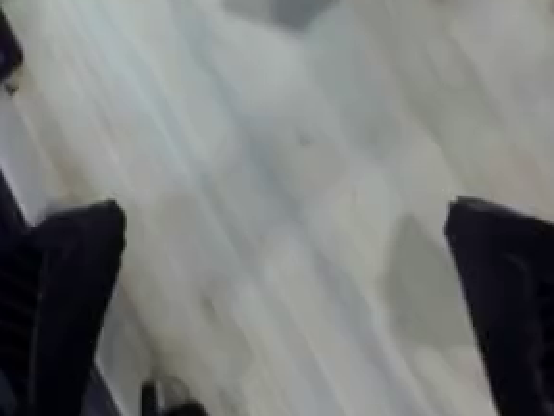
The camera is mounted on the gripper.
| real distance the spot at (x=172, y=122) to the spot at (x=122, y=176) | 59 mm. |
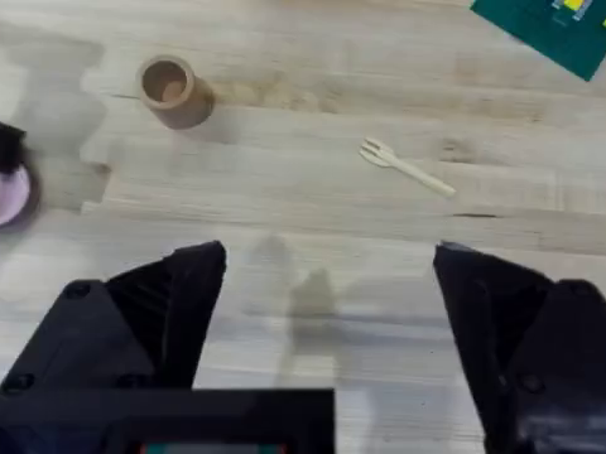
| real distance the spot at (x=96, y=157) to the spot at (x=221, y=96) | 149 mm. |
